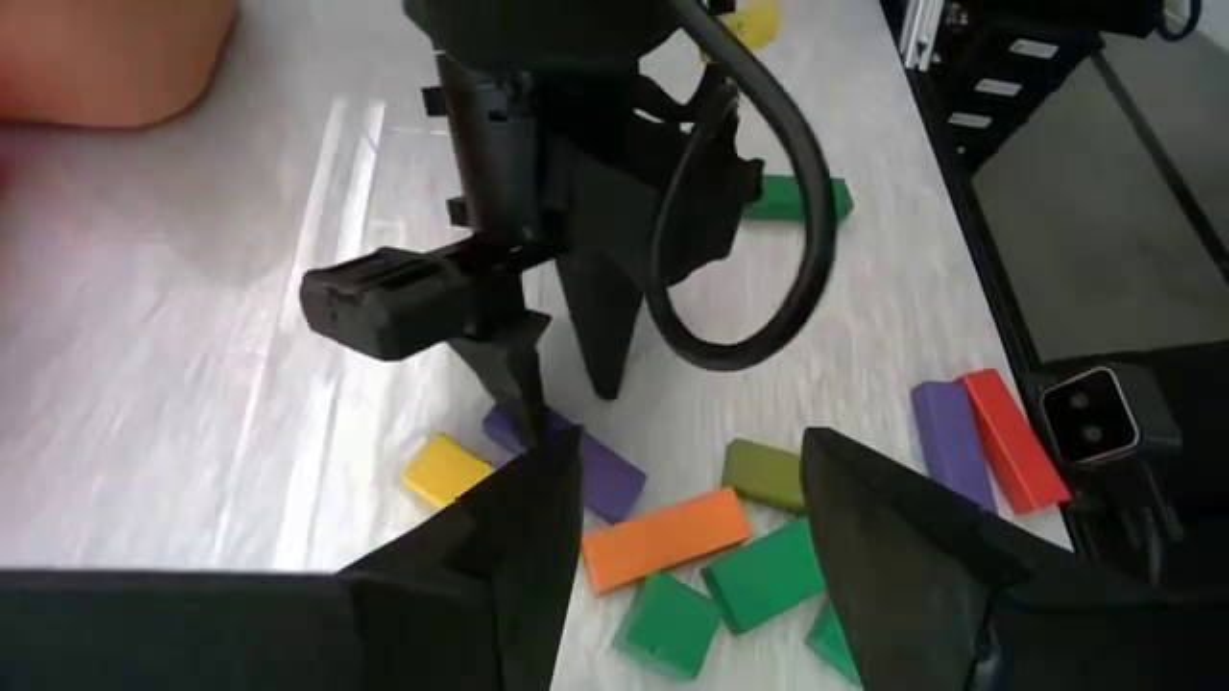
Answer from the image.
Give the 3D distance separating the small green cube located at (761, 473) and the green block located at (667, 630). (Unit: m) The distance is about 0.086 m.
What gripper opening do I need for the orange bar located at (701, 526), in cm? Maybe 2.4 cm.
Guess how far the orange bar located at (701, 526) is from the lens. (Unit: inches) 10.6 in, roughly.
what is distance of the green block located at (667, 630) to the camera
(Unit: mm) Looks like 235 mm.
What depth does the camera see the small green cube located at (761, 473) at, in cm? It's 28.6 cm away.
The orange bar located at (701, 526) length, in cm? I'd say 7.2 cm.
